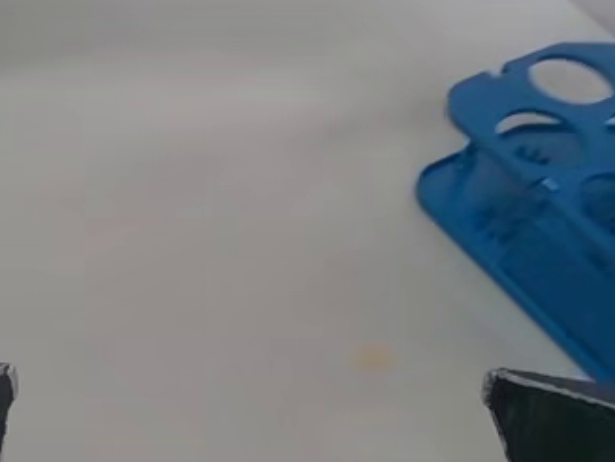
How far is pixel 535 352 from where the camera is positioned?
26.3 centimetres

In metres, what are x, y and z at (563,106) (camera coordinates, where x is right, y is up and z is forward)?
(0.087, 0.042, 0.277)

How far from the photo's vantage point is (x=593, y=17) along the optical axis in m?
0.402

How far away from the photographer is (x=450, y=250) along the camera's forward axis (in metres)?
0.291

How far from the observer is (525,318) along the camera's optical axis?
10.63 inches

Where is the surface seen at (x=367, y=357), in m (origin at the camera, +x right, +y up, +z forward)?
(0.020, -0.043, 0.252)

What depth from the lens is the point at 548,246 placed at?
0.253m

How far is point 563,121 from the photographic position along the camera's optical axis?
0.902 feet

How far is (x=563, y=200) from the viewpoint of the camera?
24.7 cm

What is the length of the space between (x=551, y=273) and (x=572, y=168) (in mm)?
36

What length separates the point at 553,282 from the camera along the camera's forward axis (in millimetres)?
254

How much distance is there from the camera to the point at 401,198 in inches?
11.96

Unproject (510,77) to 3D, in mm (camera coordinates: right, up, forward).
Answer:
(71, 53, 282)
